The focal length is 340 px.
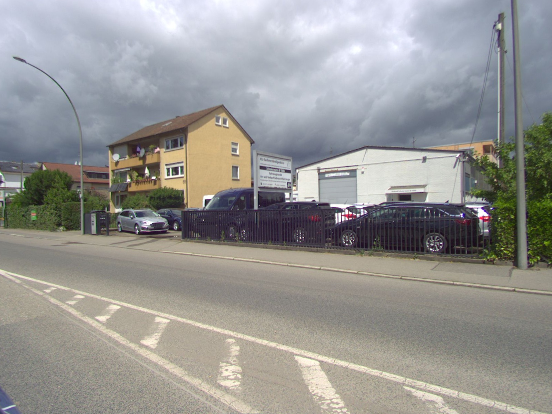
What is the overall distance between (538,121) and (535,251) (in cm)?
369

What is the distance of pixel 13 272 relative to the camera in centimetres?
811

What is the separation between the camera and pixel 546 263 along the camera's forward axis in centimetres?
820

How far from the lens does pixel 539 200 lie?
830 cm

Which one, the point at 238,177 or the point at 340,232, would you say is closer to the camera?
the point at 340,232

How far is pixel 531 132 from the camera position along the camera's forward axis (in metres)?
9.01

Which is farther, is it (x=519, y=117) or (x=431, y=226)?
(x=431, y=226)

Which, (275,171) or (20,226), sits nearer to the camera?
(275,171)

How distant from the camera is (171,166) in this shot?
1369 inches

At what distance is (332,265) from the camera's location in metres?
9.25

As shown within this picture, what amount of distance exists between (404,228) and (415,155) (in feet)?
70.9

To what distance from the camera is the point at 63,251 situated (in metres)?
13.2

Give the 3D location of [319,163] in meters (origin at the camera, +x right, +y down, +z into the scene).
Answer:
(4.32, -4.27, 34.65)

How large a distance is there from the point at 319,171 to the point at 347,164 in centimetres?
301

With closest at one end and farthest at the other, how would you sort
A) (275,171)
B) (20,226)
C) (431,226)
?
(431,226), (275,171), (20,226)

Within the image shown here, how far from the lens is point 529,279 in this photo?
7165 mm

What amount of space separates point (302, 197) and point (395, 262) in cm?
2666

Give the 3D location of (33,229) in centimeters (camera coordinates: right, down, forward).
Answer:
(-1926, 174, 2623)

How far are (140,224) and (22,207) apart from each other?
52.0ft

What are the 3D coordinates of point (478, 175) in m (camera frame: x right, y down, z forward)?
(19.84, -2.99, 35.18)

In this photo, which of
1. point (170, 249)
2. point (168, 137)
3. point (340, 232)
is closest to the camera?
point (340, 232)

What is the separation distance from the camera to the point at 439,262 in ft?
30.0

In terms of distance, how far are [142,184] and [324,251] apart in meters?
30.7
